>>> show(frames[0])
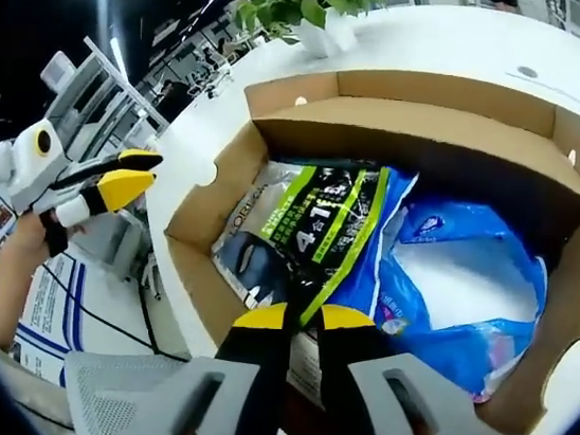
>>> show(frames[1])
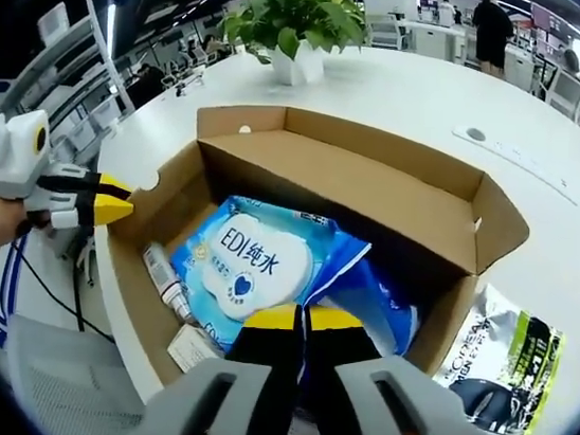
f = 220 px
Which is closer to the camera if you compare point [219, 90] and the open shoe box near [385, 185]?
The open shoe box near [385, 185]
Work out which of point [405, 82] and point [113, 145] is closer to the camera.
Point [405, 82]
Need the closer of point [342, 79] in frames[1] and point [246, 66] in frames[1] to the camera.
Point [342, 79] in frames[1]
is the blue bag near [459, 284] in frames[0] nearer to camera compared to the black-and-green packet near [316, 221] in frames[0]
Yes
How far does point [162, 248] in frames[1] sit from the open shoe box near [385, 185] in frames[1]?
0.257 m
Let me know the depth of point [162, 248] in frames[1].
0.241 m
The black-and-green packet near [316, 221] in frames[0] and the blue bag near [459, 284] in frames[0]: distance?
0.101 m
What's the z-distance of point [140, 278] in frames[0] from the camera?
1.841 m
